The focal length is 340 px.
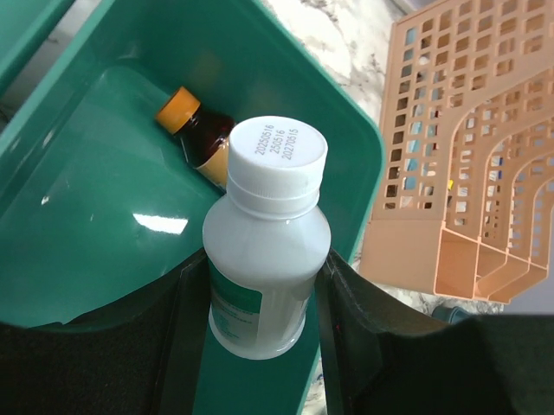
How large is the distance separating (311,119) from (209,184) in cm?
9.8

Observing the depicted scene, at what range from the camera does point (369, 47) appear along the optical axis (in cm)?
39.1

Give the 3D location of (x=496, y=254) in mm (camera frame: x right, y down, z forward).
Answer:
(262, 52, 408)

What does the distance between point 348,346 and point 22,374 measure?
61mm

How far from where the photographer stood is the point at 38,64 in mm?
201

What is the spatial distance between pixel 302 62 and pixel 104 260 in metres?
0.173

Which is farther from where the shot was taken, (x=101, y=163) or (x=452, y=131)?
(x=452, y=131)

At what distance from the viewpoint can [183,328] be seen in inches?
3.73

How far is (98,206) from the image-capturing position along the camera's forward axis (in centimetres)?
21.9

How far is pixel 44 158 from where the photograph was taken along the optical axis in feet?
0.661

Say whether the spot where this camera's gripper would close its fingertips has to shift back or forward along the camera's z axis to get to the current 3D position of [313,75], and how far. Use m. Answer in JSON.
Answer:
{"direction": "forward", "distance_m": 0.029}

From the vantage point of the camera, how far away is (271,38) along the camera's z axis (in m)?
0.167

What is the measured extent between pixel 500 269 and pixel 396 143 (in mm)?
257

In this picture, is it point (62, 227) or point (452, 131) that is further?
point (452, 131)

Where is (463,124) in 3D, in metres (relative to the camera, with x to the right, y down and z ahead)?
(0.221, -0.105, 0.405)

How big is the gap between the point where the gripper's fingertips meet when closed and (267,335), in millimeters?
34

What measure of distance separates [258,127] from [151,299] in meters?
0.057

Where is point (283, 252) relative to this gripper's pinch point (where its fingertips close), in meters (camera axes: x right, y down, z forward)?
(0.008, -0.006, -0.044)

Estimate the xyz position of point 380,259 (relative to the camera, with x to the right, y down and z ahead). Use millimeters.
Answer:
(106, 50, 358)

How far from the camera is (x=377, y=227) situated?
1.214 feet

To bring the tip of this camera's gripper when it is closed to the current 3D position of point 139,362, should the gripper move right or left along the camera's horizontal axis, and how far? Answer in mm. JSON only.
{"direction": "left", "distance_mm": 20}

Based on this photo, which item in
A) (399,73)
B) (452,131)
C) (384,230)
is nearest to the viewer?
(452,131)

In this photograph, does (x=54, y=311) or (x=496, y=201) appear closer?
(x=54, y=311)

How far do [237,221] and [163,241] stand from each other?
0.515ft

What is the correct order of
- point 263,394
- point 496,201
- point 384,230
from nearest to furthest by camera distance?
1. point 263,394
2. point 384,230
3. point 496,201

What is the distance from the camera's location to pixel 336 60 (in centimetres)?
35.8

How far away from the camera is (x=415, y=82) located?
0.376 m
